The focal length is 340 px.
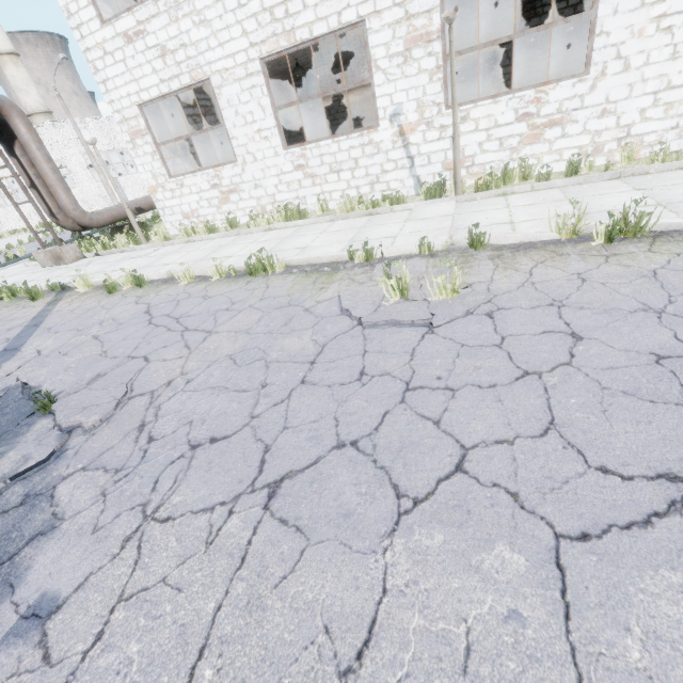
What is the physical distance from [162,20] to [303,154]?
15.8 ft

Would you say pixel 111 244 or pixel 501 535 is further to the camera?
pixel 111 244

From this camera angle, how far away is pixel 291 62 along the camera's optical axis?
41.7 ft

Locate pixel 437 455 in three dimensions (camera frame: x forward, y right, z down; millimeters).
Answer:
(2297, 642, 764)

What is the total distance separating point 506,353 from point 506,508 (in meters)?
1.48

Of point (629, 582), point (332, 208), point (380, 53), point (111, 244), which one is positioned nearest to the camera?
point (629, 582)

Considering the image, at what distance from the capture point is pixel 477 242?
5102 mm

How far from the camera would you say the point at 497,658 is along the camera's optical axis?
1413mm

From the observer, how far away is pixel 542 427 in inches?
90.6

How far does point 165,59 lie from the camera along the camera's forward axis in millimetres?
9500

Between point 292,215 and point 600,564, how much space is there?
9925 millimetres

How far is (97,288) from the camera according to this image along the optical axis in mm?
8305

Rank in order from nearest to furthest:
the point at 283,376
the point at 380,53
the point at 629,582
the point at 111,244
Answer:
the point at 629,582 < the point at 283,376 < the point at 380,53 < the point at 111,244

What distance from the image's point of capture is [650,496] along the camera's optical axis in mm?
1802

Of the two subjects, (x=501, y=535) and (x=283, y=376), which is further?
(x=283, y=376)

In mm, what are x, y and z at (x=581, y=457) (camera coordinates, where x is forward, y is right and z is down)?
(2066, 1450, 701)

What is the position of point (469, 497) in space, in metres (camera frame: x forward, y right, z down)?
(2.01, 0.75, 0.92)

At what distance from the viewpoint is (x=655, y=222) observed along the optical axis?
422cm

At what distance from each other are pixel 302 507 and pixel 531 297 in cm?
317

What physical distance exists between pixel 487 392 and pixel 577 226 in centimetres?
349

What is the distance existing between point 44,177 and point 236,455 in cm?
1477

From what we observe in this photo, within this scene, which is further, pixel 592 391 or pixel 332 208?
pixel 332 208

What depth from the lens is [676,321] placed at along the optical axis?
289 centimetres
